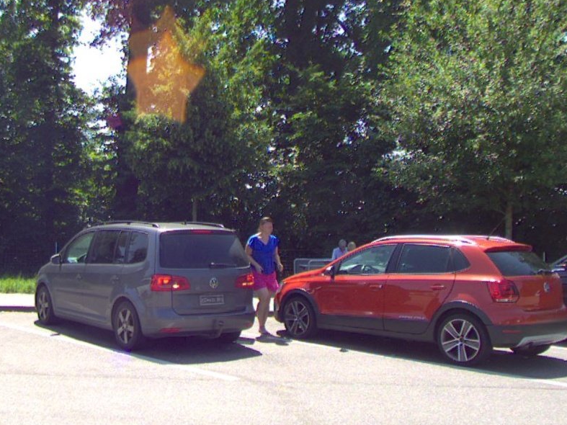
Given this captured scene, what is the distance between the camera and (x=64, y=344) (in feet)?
29.2

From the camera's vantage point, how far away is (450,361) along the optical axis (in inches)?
352

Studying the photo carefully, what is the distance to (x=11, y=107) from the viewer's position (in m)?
27.9

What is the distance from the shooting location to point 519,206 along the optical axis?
79.0 feet

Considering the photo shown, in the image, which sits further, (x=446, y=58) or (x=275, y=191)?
(x=275, y=191)

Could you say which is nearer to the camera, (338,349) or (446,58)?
(338,349)

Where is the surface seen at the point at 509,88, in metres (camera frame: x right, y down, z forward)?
(5.31, -2.91, 19.36)

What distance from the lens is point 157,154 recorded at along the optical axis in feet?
58.2

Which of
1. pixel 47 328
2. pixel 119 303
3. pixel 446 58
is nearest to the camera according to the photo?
pixel 119 303

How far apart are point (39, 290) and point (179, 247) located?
3.34 m

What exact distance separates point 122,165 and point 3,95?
5.89 meters

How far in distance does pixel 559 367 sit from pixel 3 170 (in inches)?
818

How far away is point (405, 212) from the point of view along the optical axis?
83.4 feet

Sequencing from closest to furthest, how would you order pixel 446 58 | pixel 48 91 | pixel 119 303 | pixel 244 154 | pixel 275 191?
pixel 119 303, pixel 244 154, pixel 446 58, pixel 48 91, pixel 275 191

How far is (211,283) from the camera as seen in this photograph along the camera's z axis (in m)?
8.95

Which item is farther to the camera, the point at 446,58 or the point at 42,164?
the point at 42,164

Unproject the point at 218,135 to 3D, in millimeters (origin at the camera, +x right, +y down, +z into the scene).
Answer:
(-1668, -1898, 18319)

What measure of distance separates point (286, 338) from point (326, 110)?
1696cm

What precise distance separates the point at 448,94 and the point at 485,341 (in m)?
10.1

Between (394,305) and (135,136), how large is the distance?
10447 mm

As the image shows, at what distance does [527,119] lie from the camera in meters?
18.1

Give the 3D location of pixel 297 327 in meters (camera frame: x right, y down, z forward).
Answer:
(0.17, 1.60, 10.64)

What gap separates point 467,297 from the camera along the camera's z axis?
888 cm
